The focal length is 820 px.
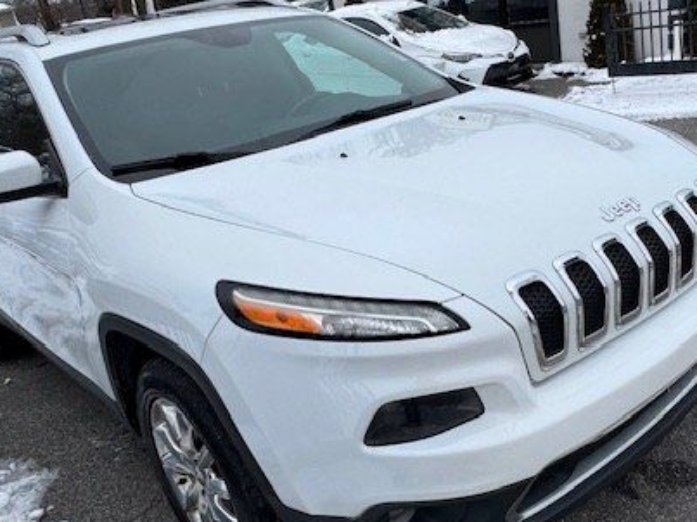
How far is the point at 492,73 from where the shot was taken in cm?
1155

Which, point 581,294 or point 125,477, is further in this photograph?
point 125,477

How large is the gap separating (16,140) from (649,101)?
8.12 m

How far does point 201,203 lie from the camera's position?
94.5 inches

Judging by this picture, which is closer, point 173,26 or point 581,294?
point 581,294

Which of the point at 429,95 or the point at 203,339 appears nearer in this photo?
the point at 203,339

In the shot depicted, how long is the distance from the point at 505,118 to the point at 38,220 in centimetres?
171

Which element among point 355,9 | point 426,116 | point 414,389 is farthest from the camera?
point 355,9

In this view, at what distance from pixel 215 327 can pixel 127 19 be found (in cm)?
230

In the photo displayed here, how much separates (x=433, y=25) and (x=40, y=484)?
35.5 ft

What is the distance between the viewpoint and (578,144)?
2663 mm

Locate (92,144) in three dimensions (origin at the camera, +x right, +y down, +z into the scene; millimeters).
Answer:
(-845, -387, 2788)

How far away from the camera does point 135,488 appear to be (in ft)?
10.7

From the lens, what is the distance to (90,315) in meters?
2.69

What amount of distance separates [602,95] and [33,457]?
8757 mm

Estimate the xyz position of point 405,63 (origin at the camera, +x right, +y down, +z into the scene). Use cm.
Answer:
(26, -89, 369)

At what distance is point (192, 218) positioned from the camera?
2323 millimetres

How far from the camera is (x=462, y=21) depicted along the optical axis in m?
13.0

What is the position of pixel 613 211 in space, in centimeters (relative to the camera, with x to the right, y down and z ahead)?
(74, -14, 224)

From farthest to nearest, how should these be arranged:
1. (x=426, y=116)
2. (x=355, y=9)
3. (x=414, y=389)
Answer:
(x=355, y=9) → (x=426, y=116) → (x=414, y=389)

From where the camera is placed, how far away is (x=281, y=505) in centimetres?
208

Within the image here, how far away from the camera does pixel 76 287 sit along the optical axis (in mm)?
2757

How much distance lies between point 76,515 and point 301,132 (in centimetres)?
167
